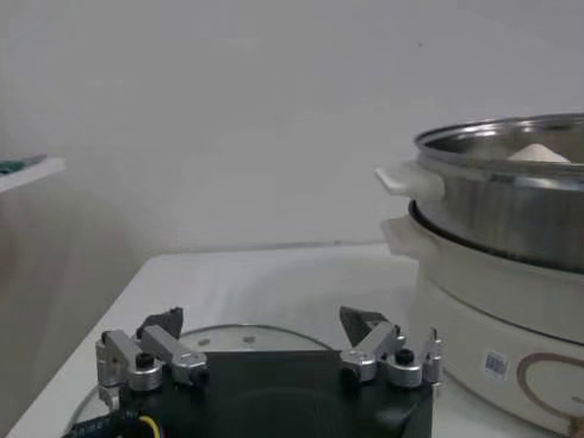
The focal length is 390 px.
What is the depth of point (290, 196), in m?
0.697
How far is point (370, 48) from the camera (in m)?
0.605
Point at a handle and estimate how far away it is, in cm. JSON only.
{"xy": [407, 180], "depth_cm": 34.7}
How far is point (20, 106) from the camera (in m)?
0.706
